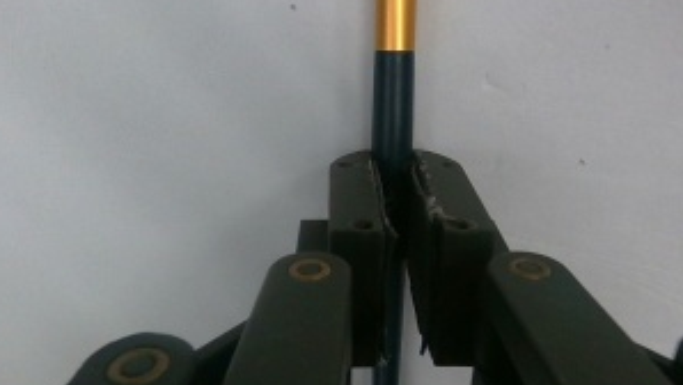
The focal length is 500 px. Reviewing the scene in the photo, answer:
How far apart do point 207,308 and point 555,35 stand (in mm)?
95

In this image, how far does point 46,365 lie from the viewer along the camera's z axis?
0.125m

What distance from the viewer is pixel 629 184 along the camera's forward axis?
0.333ft

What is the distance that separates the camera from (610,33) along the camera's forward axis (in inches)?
3.68

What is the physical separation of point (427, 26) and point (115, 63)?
0.062 metres

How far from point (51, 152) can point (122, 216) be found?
0.064ft

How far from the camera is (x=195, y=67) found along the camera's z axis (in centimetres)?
10.1

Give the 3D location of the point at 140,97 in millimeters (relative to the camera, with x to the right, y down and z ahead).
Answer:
(-40, -19, 103)

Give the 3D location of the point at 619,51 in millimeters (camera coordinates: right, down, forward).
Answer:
(54, -27, 94)

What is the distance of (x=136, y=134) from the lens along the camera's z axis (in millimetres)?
105

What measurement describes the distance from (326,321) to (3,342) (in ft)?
0.340

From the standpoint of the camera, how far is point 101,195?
0.110 meters

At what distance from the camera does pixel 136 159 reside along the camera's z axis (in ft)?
0.350

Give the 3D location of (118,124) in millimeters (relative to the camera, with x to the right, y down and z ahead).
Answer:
(-46, -14, 105)

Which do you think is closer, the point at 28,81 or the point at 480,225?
the point at 480,225

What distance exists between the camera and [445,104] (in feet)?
0.326

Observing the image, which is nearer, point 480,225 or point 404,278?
point 480,225

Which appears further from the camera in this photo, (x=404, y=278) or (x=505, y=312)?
(x=404, y=278)

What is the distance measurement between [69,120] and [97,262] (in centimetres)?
3.2

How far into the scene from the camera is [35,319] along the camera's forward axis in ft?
0.396
